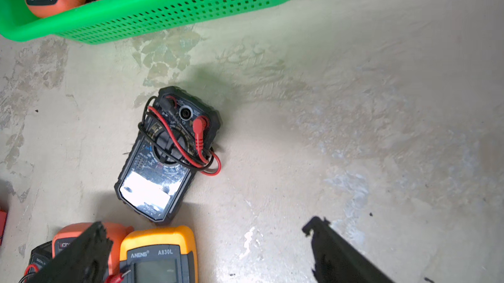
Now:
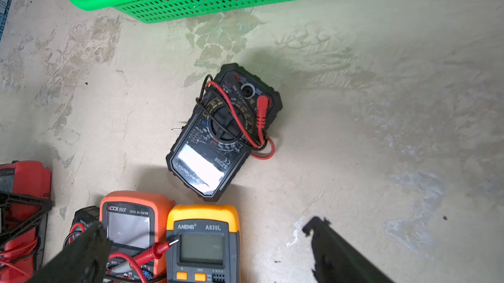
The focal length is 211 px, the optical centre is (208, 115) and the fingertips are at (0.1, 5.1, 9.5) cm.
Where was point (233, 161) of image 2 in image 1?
[180, 182]
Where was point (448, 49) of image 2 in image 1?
[364, 57]
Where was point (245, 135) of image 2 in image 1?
[186, 158]
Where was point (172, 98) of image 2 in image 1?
[123, 120]
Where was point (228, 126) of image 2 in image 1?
[171, 149]
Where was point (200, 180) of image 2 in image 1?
[149, 205]
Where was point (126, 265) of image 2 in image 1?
out of view
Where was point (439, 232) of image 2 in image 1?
[367, 228]
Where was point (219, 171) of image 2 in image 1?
[167, 194]
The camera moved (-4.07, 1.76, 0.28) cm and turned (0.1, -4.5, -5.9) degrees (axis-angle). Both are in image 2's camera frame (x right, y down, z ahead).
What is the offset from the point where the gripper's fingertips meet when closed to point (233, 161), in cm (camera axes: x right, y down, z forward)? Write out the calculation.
In image 1: (180, 182)
Lens distortion: small
With the camera's turn undone = (180, 182) rotated by (-0.1, 4.5, 5.9) degrees = (190, 179)
Disparity in x = 190 - 233 = -43 px
Pixels from centre = 190 - 208 = -18 px
Depth = (focal length × move right - pixels from centre × move ahead) / disparity = (211 × (-4.07) - (-18) × 0.28) / (-43) = (-858.77 - (-5.04)) / (-43) = -853.73 / (-43) = 19.9 cm
Right of the camera ≈ 2.4 cm
Down from the camera ≈ 4.0 cm
Offset = (right, down, depth) - fingertips = (2.4, 4.0, 19.9) - (0.1, 5.1, 9.5) = (2.3, -1.1, 10.4) cm
Between the fingers? no
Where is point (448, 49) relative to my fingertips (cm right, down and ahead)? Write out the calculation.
In image 1: (364, 57)
Lens distortion: small
With the camera's turn undone = (364, 57) rotated by (-0.1, 4.5, 5.9) degrees = (397, 72)
Disparity in x = 397 - 448 = -51 px
Pixels from centre = 397 - 208 = 189 px
Depth = (focal length × move right - pixels from centre × move ahead) / disparity = (211 × (-4.07) - 189 × 0.28) / (-51) = (-858.77 - 52.92) / (-51) = -911.69 / (-51) = 17.9 cm
Right of the camera ≈ 20.5 cm
Down from the camera ≈ -5.2 cm
Offset = (right, down, depth) - fingertips = (20.5, -5.2, 17.9) - (0.1, 5.1, 9.5) = (20.4, -10.3, 8.4) cm
Between the fingers? no
